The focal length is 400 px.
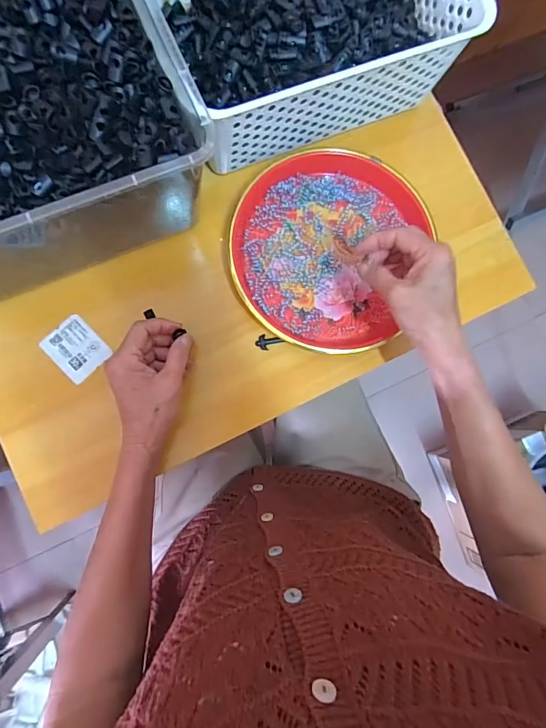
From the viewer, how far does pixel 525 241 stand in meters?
1.24

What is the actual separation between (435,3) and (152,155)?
0.35 metres

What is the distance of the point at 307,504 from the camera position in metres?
0.41

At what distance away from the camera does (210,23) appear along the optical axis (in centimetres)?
41.6

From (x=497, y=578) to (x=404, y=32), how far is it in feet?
1.82

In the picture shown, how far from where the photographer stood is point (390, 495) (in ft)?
1.51

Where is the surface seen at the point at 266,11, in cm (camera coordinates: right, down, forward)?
(-0.7, -35.6, 40.5)

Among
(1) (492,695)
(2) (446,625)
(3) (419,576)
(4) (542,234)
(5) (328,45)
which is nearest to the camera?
(1) (492,695)

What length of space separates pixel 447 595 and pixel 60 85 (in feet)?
1.60

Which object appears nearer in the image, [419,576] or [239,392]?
[419,576]

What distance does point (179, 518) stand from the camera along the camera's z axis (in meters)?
0.46

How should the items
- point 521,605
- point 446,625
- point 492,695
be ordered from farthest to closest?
1. point 521,605
2. point 446,625
3. point 492,695

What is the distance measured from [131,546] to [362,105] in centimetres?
49.1

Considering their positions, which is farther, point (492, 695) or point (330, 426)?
point (330, 426)

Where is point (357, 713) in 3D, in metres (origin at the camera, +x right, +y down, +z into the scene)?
(0.038, 0.156, 0.179)

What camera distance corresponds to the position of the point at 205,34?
1.358 ft

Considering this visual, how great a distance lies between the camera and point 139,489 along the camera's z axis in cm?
35.8

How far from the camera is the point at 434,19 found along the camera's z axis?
1.418ft

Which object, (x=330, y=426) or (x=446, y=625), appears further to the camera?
(x=330, y=426)

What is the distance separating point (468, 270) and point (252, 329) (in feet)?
0.89

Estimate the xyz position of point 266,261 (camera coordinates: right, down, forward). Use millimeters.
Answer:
(-8, -112, 436)

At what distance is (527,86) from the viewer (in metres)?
1.02

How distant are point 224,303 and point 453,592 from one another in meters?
0.33
